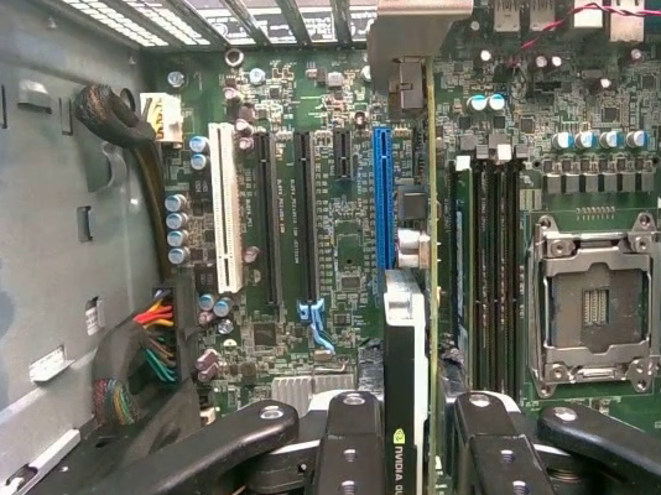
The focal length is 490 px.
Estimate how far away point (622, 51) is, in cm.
25.7
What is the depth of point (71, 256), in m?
0.187
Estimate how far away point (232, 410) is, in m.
0.267
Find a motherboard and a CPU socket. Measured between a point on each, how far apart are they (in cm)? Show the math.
Motherboard: pixel (584, 147), depth ≈ 25.5 cm
CPU socket: pixel (596, 284), depth ≈ 26.7 cm
Offset across the image ≈ 7.4 cm
Depth offset = 26.7 − 25.5 = 1.2 cm
Straight-line distance = √(offset across the image² + depth offset²) = √(7.4² + 1.2²) = 7.5 cm
